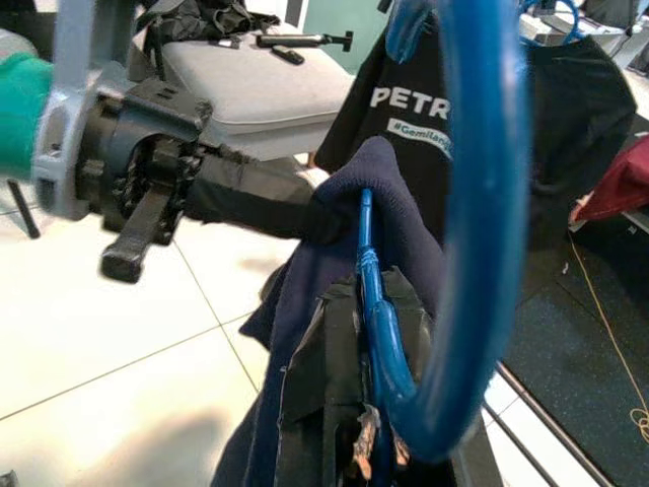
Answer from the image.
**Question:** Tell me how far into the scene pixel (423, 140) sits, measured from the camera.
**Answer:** roughly 26.4 in

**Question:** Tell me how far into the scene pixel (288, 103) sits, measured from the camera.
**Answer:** roughly 42.5 in

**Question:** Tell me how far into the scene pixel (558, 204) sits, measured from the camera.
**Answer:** roughly 24.9 in

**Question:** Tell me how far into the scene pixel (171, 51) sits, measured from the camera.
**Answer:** roughly 42.7 in

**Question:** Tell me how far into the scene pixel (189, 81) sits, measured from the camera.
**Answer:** roughly 40.8 in

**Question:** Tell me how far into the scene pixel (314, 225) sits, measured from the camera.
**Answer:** roughly 6.9 in

